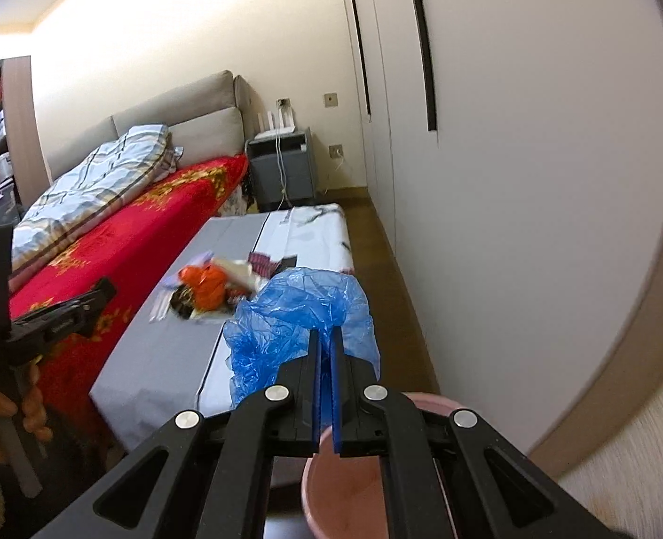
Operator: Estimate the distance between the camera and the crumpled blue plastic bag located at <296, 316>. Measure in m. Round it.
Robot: 0.13 metres.
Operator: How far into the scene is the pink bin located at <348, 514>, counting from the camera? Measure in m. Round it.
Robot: 0.39 metres.
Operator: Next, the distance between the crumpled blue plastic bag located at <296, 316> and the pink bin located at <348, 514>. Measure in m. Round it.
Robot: 0.51 metres.
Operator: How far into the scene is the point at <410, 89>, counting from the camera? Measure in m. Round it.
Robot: 0.55 metres.
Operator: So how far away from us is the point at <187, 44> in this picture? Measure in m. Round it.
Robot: 1.27 metres.
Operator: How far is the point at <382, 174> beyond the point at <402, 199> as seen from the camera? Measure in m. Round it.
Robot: 0.32 metres.
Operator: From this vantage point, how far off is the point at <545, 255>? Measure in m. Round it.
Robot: 0.22 metres.
